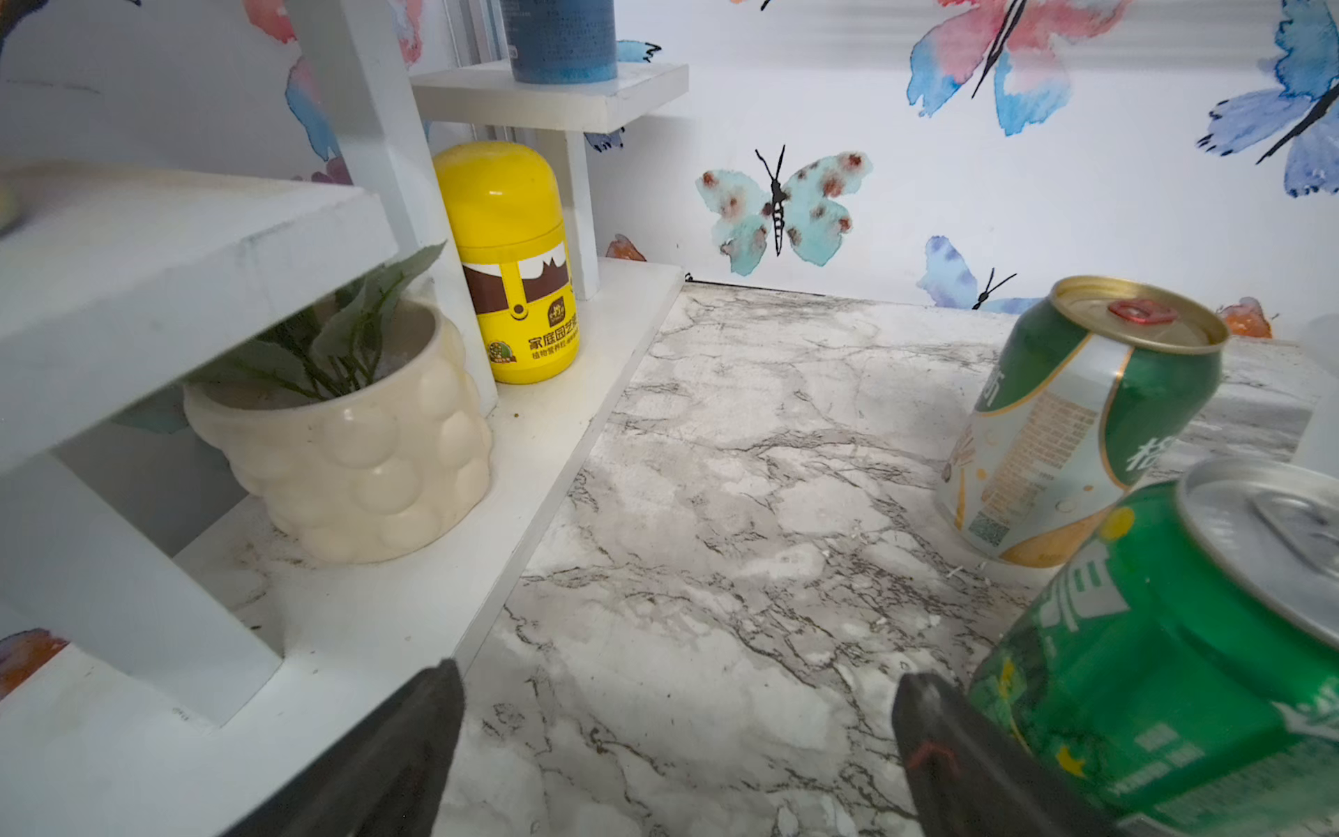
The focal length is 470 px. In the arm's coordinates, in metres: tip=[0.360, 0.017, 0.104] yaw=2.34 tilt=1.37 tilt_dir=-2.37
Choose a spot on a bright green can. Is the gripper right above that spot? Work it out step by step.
Bright green can: pixel (1160, 678)
Spot straight below the gripper: (673, 832)
Gap right in the image ~ 0.110 m
Gap up in the image ~ 0.007 m
Image right, in the arm's axes = (cos(yaw), sin(yaw)) = (cos(2.34), sin(2.34)) = (-0.696, 0.718)
Image up, in the arm's axes = (-sin(yaw), cos(yaw)) = (-0.718, -0.696)
Move = gap right * image right + gap up * image up = 0.110 * (-0.696, 0.718) + 0.007 * (-0.718, -0.696) = (-0.082, 0.074) m
New position = tip + move = (0.360, 0.017) + (-0.082, 0.074) = (0.278, 0.091) m
Length of the move = sqrt((-0.082)**2 + 0.074**2) = 0.110 m
Lined up (within 0.02 m)? 0.110 >= 0.02, so no
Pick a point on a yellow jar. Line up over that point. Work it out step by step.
Yellow jar: pixel (499, 184)
Spot straight below the gripper: (673, 832)
Gap right in the image ~ -0.093 m
Gap up in the image ~ 0.219 m
Image right, in the arm's axes = (cos(yaw), sin(yaw)) = (cos(2.34), sin(2.34)) = (-0.696, 0.718)
Image up, in the arm's axes = (-sin(yaw), cos(yaw)) = (-0.718, -0.696)
Move = gap right * image right + gap up * image up = -0.093 * (-0.696, 0.718) + 0.219 * (-0.718, -0.696) = (-0.093, -0.219) m
New position = tip + move = (0.360, 0.017) + (-0.093, -0.219) = (0.267, -0.202) m
Length of the move = sqrt((-0.093)**2 + (-0.219)**2) = 0.238 m
Lined up before moving (within 0.02 m)? 0.238 >= 0.02, so no
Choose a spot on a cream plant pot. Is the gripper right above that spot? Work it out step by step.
Cream plant pot: pixel (365, 469)
Spot straight below the gripper: (673, 832)
Gap right in the image ~ -0.117 m
Gap up in the image ~ 0.086 m
Image right, in the arm's axes = (cos(yaw), sin(yaw)) = (cos(2.34), sin(2.34)) = (-0.696, 0.718)
Image up, in the arm's axes = (-sin(yaw), cos(yaw)) = (-0.718, -0.696)
Move = gap right * image right + gap up * image up = -0.117 * (-0.696, 0.718) + 0.086 * (-0.718, -0.696) = (0.020, -0.144) m
New position = tip + move = (0.360, 0.017) + (0.020, -0.144) = (0.380, -0.127) m
Length of the move = sqrt(0.020**2 + (-0.144)**2) = 0.145 m
Lined up (within 0.02 m)? 0.145 >= 0.02, so no
